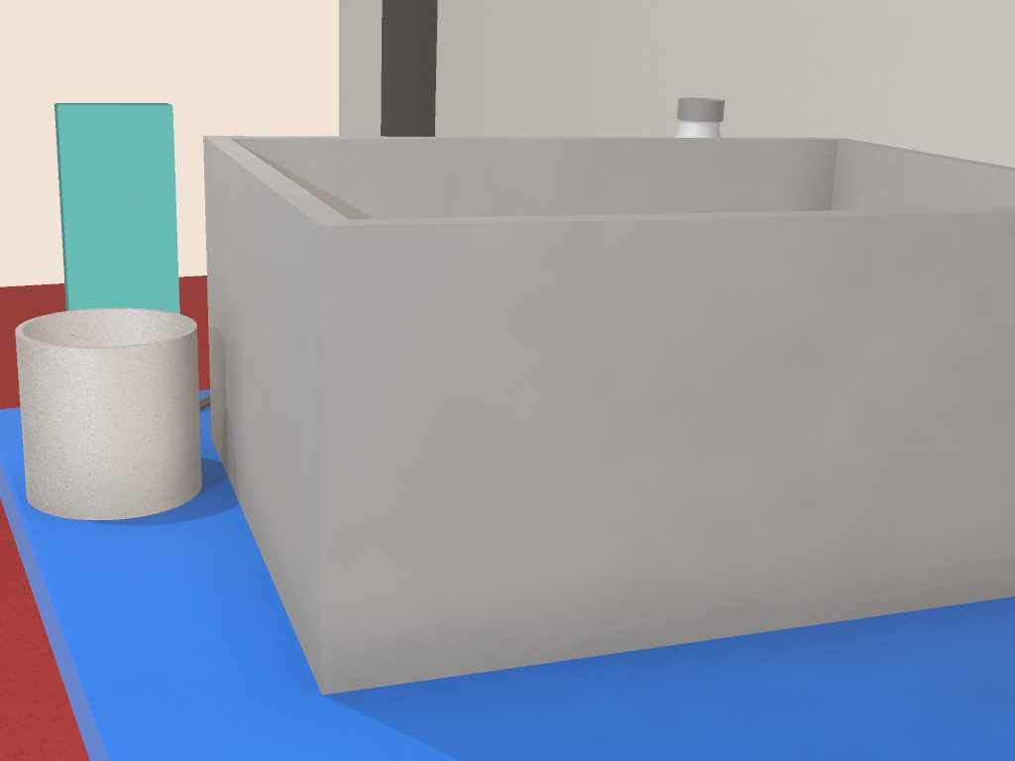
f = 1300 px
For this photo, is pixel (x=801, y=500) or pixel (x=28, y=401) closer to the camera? Pixel (x=801, y=500)
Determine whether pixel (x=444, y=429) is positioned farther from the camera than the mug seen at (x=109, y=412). No
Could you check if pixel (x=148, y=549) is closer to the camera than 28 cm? No
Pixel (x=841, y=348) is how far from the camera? About 50.4 cm
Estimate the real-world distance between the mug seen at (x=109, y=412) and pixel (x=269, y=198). About 15.6 cm
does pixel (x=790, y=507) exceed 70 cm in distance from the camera No
